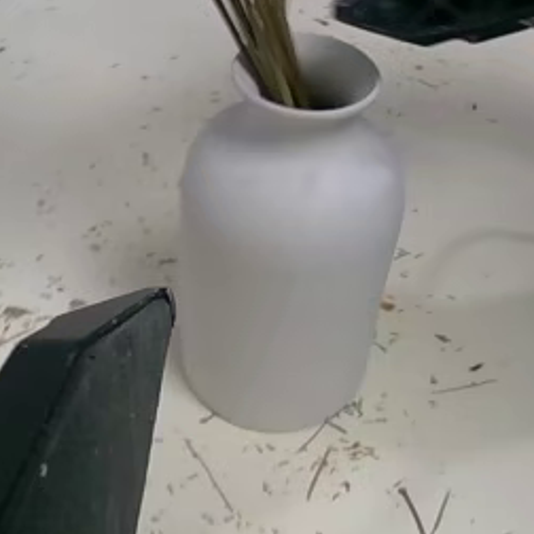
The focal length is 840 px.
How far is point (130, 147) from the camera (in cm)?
42.0
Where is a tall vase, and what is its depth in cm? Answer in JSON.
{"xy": [293, 191], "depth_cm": 24.3}
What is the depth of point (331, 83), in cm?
26.1
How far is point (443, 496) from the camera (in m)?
0.307
